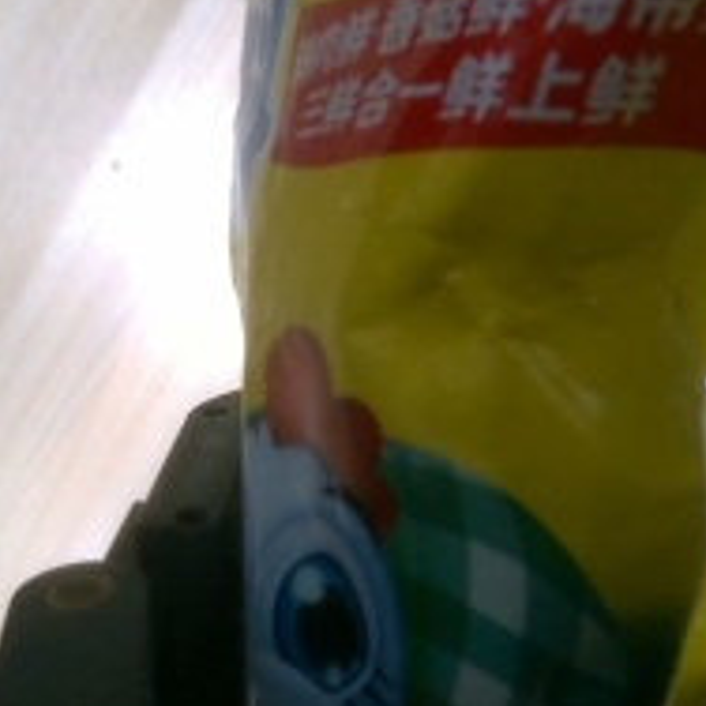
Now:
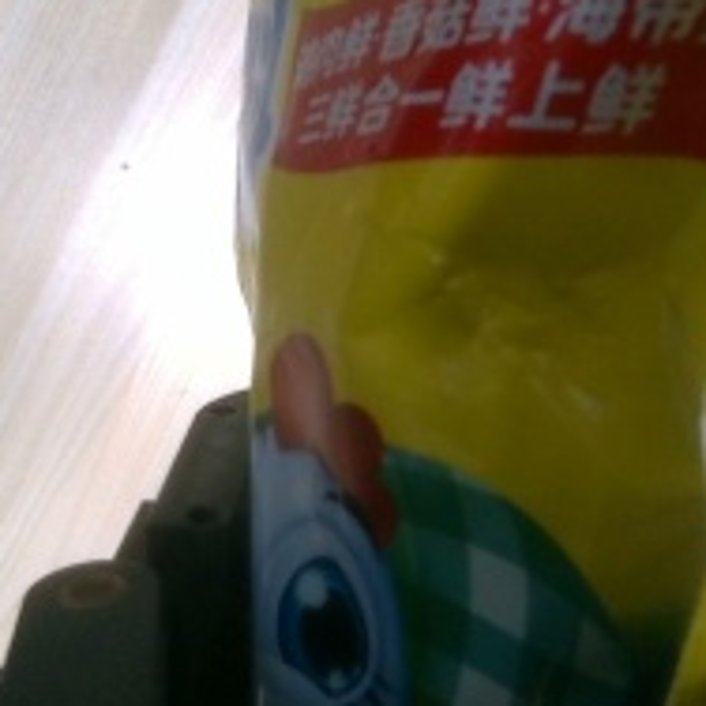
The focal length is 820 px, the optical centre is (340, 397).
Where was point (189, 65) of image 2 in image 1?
[187, 66]
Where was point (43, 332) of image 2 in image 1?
[23, 327]
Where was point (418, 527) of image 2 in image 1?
moved
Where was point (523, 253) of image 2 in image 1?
moved
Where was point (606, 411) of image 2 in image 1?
moved
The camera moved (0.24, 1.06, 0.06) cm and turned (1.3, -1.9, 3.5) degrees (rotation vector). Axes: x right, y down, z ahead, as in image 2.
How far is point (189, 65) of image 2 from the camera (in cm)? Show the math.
Match in image 1: (187, 66)
Lens distortion: small
Without the rotation = (187, 66) rotated by (-1.3, 1.9, -3.5) degrees = (197, 98)
Shift in y = 98 - 65 = 33 px
Pixels from centre = 98 - 397 = -299 px
Depth = (focal length * move down - pixels from centre * move ahead) / shift = (820 * 1.06 - (-299) * 0.06) / 33 = (869.2 - (-17.94)) / 33 = 887.14 / 33 = 26.9 cm
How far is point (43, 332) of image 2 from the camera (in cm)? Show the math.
Match in image 1: (23, 327)
Lens distortion: small
Without the rotation = (23, 327) rotated by (-1.3, 1.9, -3.5) degrees = (51, 365)
Shift in y = 365 - 332 = 33 px
Pixels from centre = 365 - 397 = -32 px
Depth = (focal length * move down - pixels from centre * move ahead) / shift = (820 * 1.06 - (-32) * 0.06) / 33 = (869.2 - (-1.92)) / 33 = 871.12 / 33 = 26.4 cm
